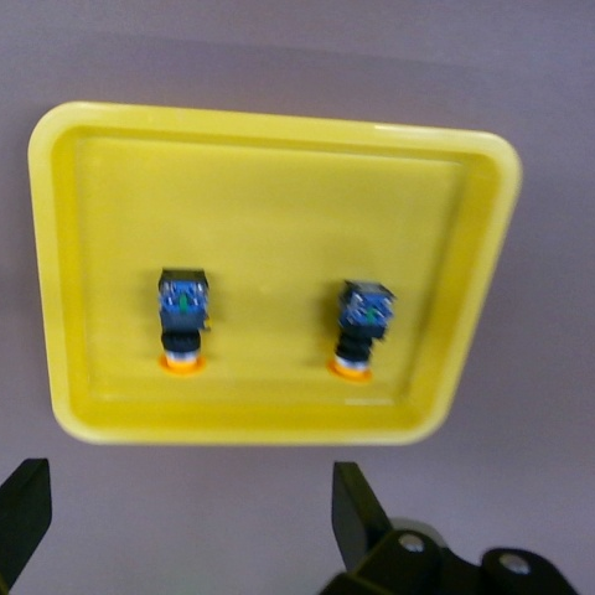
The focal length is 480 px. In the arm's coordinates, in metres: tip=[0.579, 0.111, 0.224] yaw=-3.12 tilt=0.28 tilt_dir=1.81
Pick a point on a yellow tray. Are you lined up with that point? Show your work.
Yellow tray: pixel (288, 207)
Where the gripper would land: (192, 272)
Offset right in the image ~ 0.073 m
Offset up in the image ~ 0.043 m
Image right, in the arm's axes = (cos(yaw), sin(yaw)) = (cos(-3.12), sin(-3.12)) = (-1.000, -0.022)
Image up, in the arm's axes = (-sin(yaw), cos(yaw)) = (0.022, -1.000)
Move = offset right * image right + offset up * image up = 0.073 * (-1.000, -0.022) + 0.043 * (0.022, -1.000) = (-0.072, -0.045) m
Target = tip + move = (0.579, 0.111) + (-0.072, -0.045) = (0.507, 0.066) m
Length of the move = sqrt((-0.072)**2 + (-0.045)**2) = 0.085 m
Lined up (within 0.02 m)? 0.085 >= 0.02, so no
